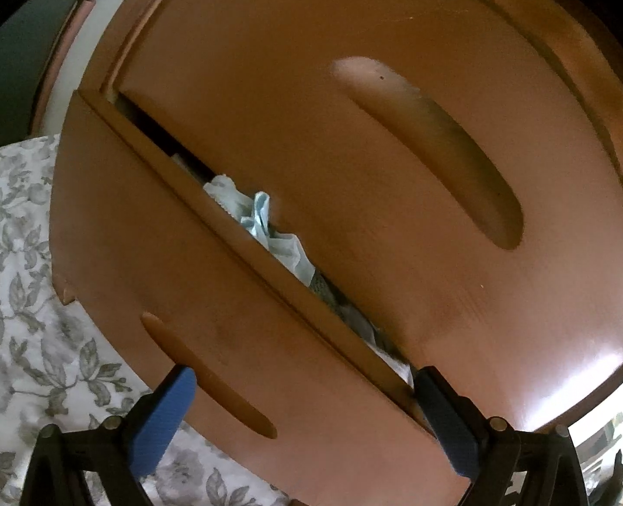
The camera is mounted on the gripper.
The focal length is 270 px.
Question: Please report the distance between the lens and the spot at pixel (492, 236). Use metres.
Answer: 0.076 metres

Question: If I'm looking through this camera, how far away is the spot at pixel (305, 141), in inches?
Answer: 3.4 inches

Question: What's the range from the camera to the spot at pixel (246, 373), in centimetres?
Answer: 10.3 centimetres

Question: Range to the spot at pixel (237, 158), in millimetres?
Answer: 97 millimetres

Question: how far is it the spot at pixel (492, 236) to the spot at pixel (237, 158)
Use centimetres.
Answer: 9.7 centimetres

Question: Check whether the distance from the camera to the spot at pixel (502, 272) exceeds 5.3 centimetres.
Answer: Yes

